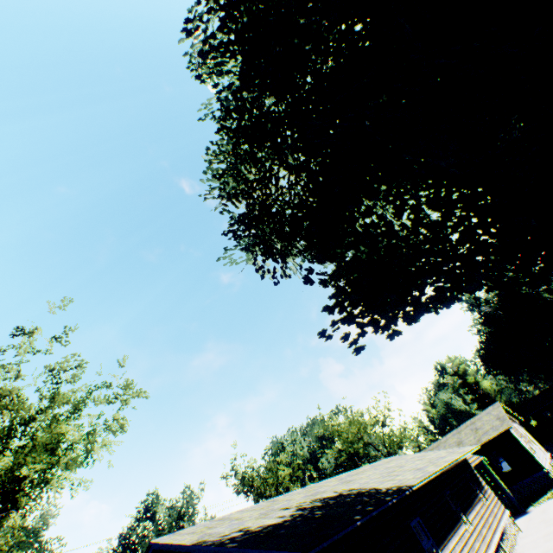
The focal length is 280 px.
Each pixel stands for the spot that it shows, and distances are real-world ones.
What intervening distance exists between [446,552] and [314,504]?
234 inches

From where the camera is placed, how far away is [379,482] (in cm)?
1255

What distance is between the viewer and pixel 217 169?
18.1 meters

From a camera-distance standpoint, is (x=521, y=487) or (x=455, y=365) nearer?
(x=521, y=487)

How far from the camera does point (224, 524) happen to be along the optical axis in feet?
32.6

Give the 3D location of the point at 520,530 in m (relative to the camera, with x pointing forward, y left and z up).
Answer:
(17.38, -15.34, -15.94)

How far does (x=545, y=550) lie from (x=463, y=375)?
75.5 m

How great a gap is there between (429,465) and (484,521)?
443 cm

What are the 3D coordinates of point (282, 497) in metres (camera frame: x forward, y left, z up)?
(13.45, -0.32, -10.74)

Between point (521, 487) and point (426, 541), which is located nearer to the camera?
point (426, 541)

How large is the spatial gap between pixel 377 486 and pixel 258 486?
170 feet

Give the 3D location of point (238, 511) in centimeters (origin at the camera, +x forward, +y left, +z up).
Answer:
(1186, 165, -1010)

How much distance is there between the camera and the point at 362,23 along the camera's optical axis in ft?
35.7

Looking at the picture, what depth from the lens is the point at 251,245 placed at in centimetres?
1628

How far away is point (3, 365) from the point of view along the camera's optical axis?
1206 centimetres

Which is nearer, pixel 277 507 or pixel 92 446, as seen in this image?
pixel 277 507

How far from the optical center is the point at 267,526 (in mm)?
8602

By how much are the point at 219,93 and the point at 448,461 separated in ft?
70.4

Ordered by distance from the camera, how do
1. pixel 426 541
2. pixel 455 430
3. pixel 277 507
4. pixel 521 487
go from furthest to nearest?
1. pixel 455 430
2. pixel 521 487
3. pixel 426 541
4. pixel 277 507

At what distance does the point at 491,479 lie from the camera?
25062 millimetres

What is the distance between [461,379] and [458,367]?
134 inches

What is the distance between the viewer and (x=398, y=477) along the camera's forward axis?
1297cm

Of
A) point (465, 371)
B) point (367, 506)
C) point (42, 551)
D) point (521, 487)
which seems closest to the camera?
point (367, 506)
